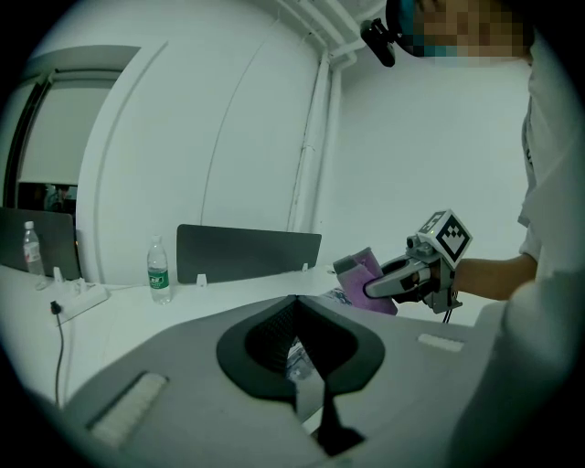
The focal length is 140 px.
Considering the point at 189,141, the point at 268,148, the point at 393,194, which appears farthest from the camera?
the point at 393,194

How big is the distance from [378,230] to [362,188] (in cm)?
32.2

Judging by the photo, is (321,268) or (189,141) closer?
(189,141)

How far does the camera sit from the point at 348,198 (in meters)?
0.978

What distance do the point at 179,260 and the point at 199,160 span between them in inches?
16.51

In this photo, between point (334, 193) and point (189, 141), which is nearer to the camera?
point (189, 141)

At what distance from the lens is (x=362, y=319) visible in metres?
0.066

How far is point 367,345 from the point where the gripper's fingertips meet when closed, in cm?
7.0

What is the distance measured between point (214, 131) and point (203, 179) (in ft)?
0.768

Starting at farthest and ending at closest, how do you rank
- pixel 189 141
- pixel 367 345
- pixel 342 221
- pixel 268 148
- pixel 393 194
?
pixel 342 221, pixel 393 194, pixel 268 148, pixel 189 141, pixel 367 345

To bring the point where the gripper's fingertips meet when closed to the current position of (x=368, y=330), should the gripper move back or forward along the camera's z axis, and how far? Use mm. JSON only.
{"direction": "back", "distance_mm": 55}

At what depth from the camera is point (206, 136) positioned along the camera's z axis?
1.565 ft

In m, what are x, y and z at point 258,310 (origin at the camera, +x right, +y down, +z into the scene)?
(-0.024, 0.051, 0.079)

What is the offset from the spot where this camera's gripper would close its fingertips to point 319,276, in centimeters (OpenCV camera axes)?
(14.5, 24.0, 72.9)

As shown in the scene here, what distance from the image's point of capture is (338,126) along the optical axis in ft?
3.249

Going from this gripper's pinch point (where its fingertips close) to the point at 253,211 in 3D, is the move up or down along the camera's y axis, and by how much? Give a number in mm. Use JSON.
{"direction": "up", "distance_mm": 154}

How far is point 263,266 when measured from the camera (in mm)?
674

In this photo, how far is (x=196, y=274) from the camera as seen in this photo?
0.462 m

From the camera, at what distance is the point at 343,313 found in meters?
0.075

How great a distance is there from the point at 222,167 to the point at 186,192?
19.5cm

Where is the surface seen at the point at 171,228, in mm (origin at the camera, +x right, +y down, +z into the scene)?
(-517, -9, 460)

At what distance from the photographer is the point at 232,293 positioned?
0.494 meters

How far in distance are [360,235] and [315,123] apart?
0.855 meters

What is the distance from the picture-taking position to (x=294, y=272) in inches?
33.03

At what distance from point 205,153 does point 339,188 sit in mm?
907

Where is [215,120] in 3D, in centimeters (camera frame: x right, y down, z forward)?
(-36.9, -50.8, 47.9)

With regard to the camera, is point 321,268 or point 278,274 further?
point 321,268
